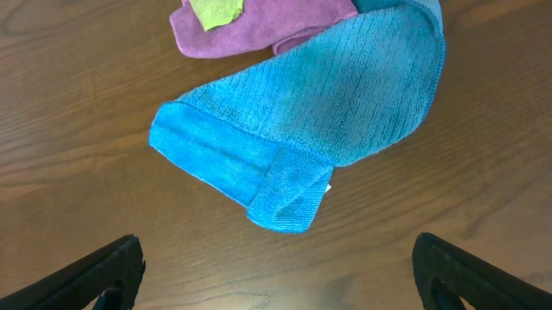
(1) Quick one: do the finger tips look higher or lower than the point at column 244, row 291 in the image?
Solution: higher
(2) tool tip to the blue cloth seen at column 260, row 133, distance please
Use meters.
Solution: around 0.186 meters
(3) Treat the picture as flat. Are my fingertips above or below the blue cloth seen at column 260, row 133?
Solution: below
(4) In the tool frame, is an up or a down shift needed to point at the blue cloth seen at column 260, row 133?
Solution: down
